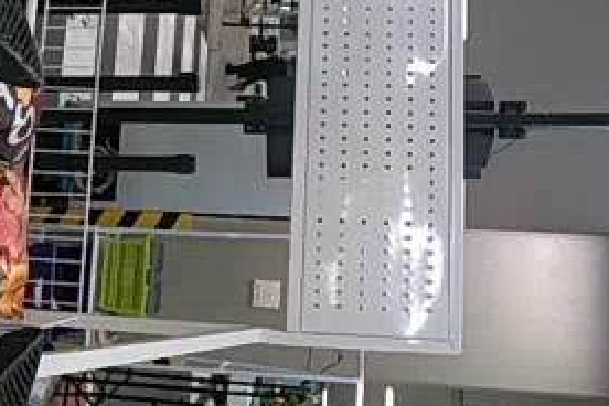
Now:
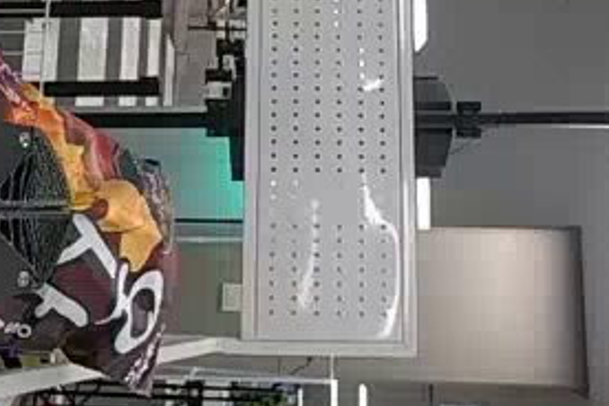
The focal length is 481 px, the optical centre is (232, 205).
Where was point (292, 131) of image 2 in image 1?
[341, 127]
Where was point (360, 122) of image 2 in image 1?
[409, 119]
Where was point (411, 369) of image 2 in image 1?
[446, 372]
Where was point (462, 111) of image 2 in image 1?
[505, 111]
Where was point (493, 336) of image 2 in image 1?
[529, 342]
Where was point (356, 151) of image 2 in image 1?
[404, 148]
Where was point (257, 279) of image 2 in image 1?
[303, 271]
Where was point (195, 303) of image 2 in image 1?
[225, 298]
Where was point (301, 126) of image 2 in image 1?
[349, 123]
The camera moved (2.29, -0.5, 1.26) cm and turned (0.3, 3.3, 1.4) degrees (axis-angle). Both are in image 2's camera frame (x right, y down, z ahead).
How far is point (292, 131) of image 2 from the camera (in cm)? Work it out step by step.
In image 1: (341, 127)
Lens distortion: small
With the camera's turn undone = (341, 127) rotated by (-0.3, -3.3, -1.4) degrees = (310, 128)
Parallax in x = 310 − 292 = 18 px
Pixels from centre = 310 − 232 = 78 px
Depth = (focal length × move right − pixels from centre × move ahead) ÷ parallax = (481 × 2.29 − 78 × 1.26) ÷ 18 = (1101.49 − 98.28) ÷ 18 = 1003.21 ÷ 18 = 55.7 cm
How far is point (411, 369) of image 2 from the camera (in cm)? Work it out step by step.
In image 1: (446, 372)
Lens distortion: small
With the camera's turn undone = (446, 372) rotated by (-0.3, -3.3, -1.4) degrees = (418, 366)
Parallax in x = 418 − 411 = 7 px, too small to triangulate
Estimated depth ≈ 209.3 cm
